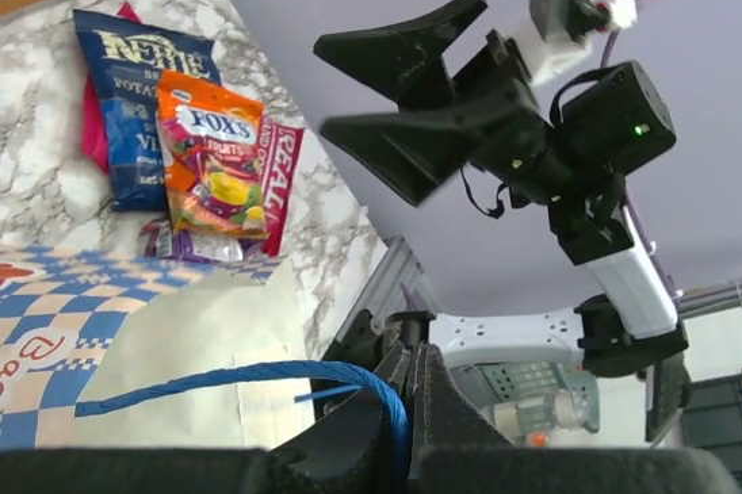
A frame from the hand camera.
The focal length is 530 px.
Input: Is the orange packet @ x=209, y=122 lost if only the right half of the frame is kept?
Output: yes
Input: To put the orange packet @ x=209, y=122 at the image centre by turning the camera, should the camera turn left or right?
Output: left
